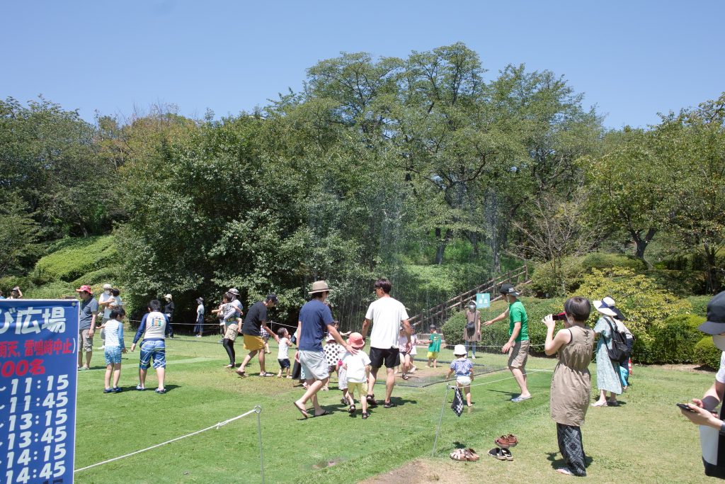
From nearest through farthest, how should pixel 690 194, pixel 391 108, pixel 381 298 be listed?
pixel 381 298
pixel 690 194
pixel 391 108

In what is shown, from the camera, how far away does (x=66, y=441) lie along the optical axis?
12.4ft

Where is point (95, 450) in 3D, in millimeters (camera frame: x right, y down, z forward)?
(-2780, 2165, 5848)

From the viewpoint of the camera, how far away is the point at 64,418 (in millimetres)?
3775

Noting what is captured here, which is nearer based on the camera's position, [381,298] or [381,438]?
[381,438]

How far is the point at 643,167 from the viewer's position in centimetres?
1891

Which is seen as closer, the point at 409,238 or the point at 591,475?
the point at 591,475

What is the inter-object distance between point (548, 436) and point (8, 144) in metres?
41.4

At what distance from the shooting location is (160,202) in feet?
74.8

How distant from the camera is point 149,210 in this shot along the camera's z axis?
24.6 m

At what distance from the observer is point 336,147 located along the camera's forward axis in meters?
25.5

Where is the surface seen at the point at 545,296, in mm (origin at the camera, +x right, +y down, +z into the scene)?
(8037, 2394, 24688)

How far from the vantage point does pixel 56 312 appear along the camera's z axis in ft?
12.6

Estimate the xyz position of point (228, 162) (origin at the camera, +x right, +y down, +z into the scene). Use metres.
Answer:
(-5.53, -3.27, 23.19)

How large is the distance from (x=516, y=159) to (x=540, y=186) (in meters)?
3.02

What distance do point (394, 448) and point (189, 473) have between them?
206 centimetres

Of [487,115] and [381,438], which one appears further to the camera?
[487,115]

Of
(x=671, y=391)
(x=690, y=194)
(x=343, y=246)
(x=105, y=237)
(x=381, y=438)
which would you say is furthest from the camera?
(x=105, y=237)

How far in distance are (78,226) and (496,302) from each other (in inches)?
1250

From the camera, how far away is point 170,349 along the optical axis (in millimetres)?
15500

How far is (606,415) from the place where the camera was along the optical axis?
772cm

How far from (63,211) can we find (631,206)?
36.1m

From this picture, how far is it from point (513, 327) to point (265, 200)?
1671 cm
